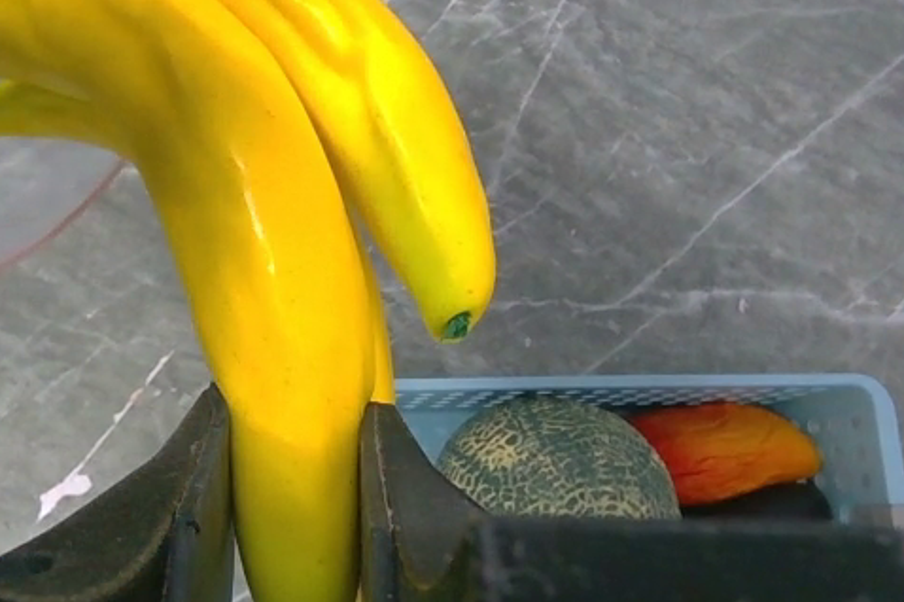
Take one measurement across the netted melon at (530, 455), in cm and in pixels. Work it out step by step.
Real size: about 9.9 cm
Edges: (441, 453), (659, 458)
Apparent size = sqrt((659 - 441)^2 + (458 - 453)^2) = 218 px
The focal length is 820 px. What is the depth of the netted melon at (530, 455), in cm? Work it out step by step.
Distance from the camera = focal length * real size / apparent size = 820 * 9.9 / 218 = 37.2 cm
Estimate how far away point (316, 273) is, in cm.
13.5
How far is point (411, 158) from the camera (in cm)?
14.7
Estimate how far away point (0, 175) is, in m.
0.476
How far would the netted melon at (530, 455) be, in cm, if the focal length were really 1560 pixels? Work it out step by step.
Distance from the camera = focal length * real size / apparent size = 1560 * 9.9 / 218 = 70.8 cm
